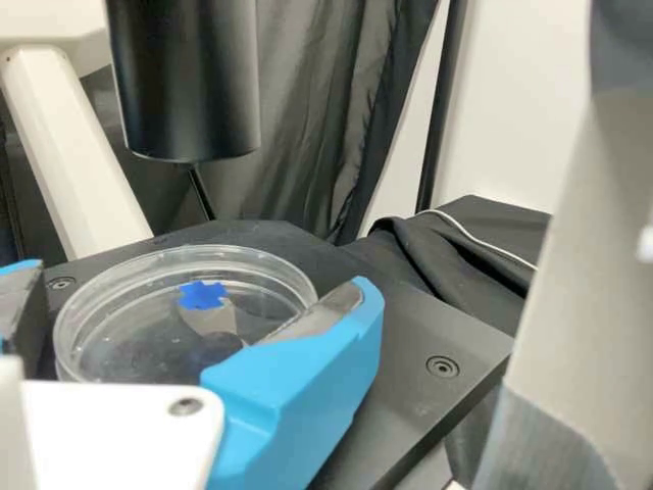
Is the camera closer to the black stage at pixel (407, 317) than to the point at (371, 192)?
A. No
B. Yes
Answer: B
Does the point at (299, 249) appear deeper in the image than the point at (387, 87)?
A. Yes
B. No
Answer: B
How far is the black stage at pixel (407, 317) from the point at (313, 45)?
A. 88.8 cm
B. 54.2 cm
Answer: A
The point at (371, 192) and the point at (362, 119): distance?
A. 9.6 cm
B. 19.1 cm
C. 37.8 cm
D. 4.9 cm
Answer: B
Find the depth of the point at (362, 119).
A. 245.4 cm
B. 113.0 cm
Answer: B
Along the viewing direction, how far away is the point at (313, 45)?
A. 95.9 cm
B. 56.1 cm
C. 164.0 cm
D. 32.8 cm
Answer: A
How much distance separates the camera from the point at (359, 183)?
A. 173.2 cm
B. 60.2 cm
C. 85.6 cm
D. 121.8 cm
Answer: D
